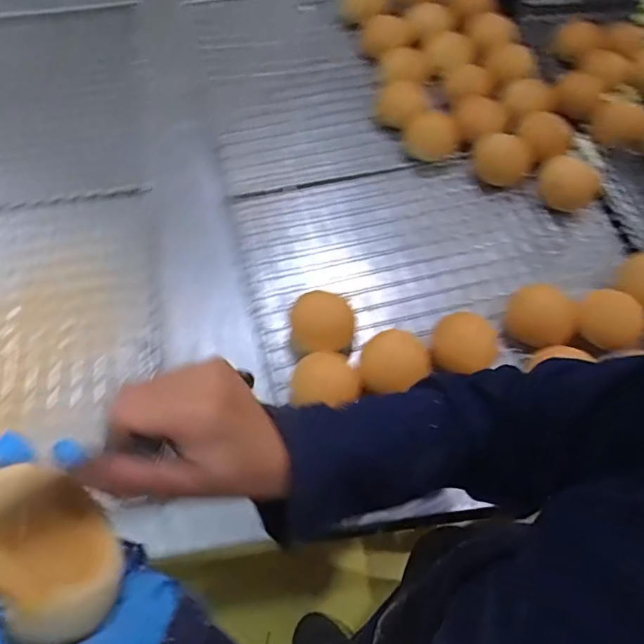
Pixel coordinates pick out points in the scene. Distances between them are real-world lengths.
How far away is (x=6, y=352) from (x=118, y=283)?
145 mm

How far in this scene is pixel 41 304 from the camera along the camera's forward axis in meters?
0.650

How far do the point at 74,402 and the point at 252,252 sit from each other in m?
0.280

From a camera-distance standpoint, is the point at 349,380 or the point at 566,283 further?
the point at 566,283

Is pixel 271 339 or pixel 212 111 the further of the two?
pixel 212 111

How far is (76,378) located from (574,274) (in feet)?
2.043

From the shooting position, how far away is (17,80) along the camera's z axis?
84.6 centimetres

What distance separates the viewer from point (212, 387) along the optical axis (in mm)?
273

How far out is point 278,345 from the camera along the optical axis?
0.643 meters

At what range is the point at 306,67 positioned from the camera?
891mm

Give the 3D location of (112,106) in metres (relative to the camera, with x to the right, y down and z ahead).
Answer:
(-0.313, -0.321, 0.805)

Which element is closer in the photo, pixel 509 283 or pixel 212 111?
pixel 509 283

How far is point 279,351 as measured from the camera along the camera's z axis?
63.8 centimetres

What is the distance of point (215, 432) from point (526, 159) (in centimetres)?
68.4

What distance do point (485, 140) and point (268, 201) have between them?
1.043ft

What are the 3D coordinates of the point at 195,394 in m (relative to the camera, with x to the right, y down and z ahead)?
(-0.062, 0.035, 0.263)

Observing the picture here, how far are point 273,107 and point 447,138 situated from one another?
0.916ft

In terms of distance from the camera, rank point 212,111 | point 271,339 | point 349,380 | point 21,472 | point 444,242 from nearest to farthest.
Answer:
point 21,472 < point 349,380 < point 271,339 < point 444,242 < point 212,111

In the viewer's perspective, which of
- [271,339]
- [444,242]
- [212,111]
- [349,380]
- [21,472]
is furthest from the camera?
[212,111]

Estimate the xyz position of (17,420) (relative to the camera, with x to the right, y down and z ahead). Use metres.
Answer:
(-0.335, 0.108, 0.595)

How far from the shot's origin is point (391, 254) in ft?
2.341

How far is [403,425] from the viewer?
36.1 cm

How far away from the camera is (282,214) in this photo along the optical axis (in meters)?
0.749
